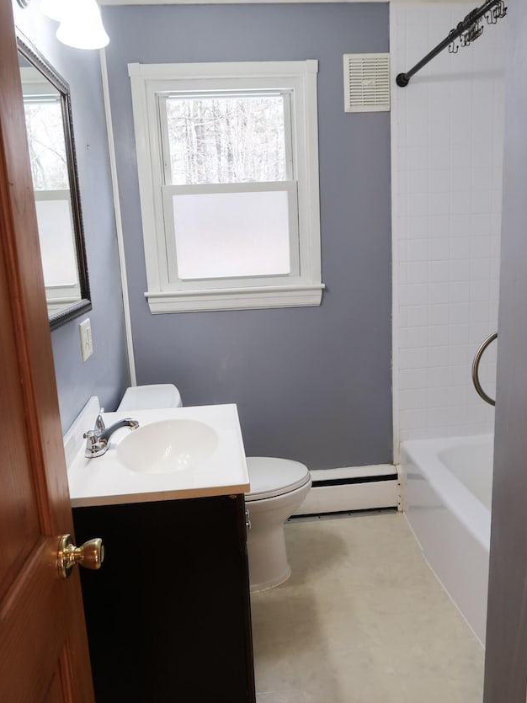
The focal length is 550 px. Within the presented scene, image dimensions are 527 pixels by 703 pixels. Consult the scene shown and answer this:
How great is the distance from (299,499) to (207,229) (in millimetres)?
1281

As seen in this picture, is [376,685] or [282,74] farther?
[282,74]

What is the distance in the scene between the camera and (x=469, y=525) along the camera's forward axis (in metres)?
1.97

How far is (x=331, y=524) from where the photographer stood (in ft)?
8.82

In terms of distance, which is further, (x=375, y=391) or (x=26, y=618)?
(x=375, y=391)

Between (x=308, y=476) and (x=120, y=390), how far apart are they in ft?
2.88

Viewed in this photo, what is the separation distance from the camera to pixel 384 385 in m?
2.73

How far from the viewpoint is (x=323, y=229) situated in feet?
8.43

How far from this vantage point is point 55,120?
5.21 feet

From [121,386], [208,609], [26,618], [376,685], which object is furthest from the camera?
[121,386]

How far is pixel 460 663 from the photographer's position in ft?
5.87

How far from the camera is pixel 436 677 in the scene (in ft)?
5.70

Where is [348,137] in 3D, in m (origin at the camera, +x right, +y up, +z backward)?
(0.39, 0.97, -2.50)

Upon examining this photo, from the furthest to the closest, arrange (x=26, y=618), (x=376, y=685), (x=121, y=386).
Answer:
(x=121, y=386) → (x=376, y=685) → (x=26, y=618)

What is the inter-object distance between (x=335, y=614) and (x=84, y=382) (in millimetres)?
1251

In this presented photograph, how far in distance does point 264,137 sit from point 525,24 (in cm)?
170

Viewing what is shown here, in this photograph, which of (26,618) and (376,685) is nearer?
(26,618)

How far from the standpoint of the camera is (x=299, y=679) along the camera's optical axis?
5.76ft

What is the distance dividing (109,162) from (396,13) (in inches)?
55.8

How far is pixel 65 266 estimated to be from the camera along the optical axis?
1610 millimetres

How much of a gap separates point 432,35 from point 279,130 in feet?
2.59

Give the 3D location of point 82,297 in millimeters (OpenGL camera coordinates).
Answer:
(-582, 174, -1774)

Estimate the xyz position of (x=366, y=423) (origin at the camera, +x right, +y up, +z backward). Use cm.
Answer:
(52, -36, -276)
